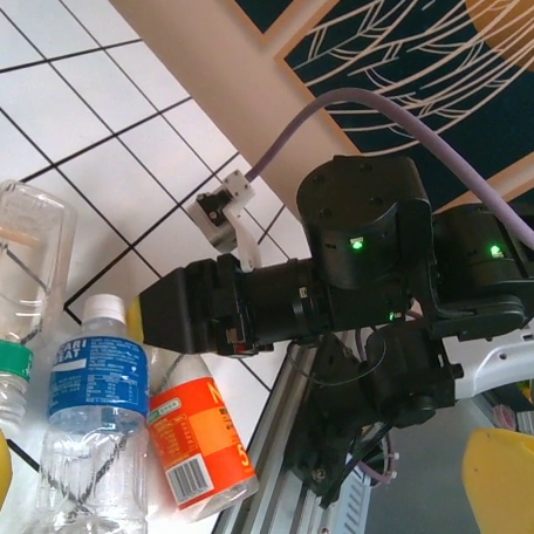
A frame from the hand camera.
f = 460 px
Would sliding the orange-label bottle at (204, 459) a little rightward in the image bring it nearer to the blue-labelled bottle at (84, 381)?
no
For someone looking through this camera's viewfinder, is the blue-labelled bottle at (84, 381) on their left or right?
left
